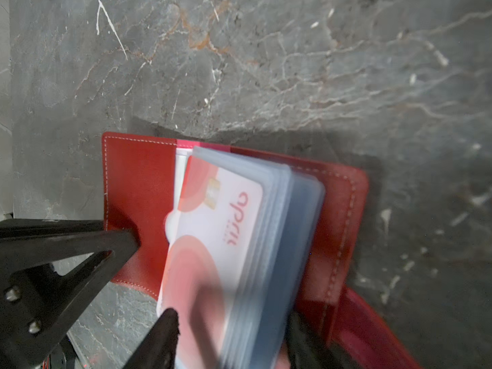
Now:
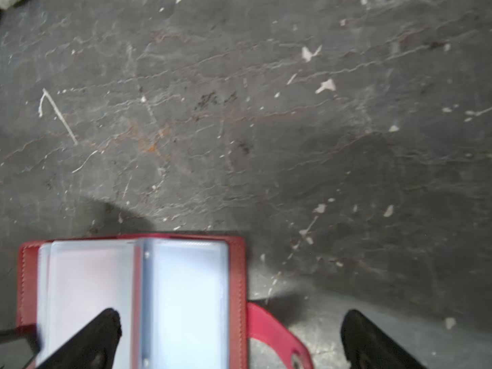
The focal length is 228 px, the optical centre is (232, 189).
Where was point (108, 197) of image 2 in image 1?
[156, 122]
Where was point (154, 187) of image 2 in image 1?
[206, 100]
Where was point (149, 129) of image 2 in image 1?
[201, 12]
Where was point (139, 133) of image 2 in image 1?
[189, 22]
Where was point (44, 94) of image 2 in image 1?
[100, 6]
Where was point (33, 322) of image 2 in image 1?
moved
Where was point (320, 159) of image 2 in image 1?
out of view
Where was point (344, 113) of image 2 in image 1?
out of view
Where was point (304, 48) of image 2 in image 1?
out of view
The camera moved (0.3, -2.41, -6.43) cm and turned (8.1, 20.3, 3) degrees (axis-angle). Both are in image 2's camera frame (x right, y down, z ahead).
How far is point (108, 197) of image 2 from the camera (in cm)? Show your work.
In image 1: (156, 122)
Lens distortion: small
Without the rotation = (156, 122) rotated by (-8.1, -20.3, -3) degrees = (50, 153)
Parallax in x = 50 - 108 = -58 px
Pixels from centre = 50 - 232 = -182 px
Depth = (focal length * move right - pixels from centre * move ahead) / parallax = (228 * 0.3 - (-182) * (-6.43)) / (-58) = (68.4 - 1170.26) / (-58) = -1101.86 / (-58) = 19.0 cm
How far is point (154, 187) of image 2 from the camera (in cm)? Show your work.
In image 1: (206, 100)
Lens distortion: small, but non-square pixels can throw off triangulation
Depth by eye ~ 17.9 cm
